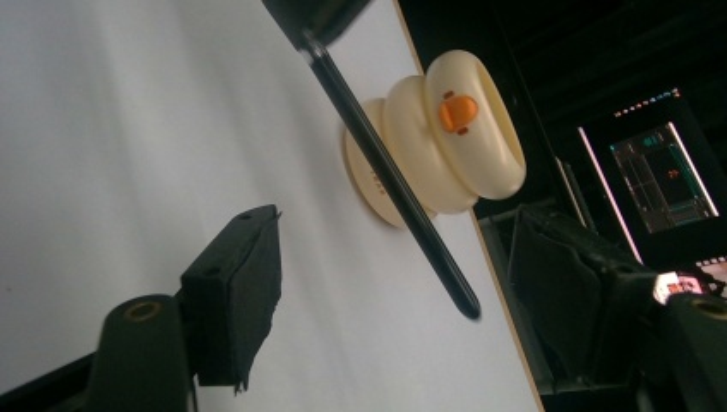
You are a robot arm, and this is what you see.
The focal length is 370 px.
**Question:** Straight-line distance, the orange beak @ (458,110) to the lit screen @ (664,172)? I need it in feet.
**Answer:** 5.5 ft

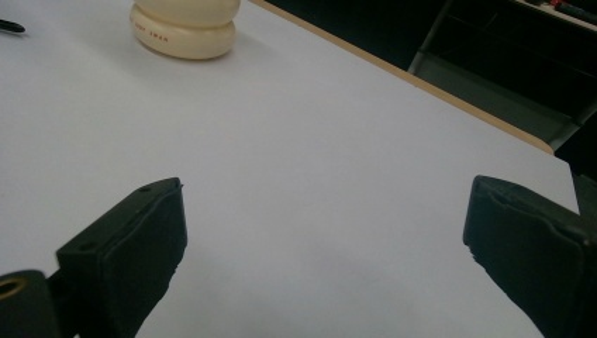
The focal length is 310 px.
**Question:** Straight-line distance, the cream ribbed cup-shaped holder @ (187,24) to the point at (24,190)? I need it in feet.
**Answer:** 0.6 ft

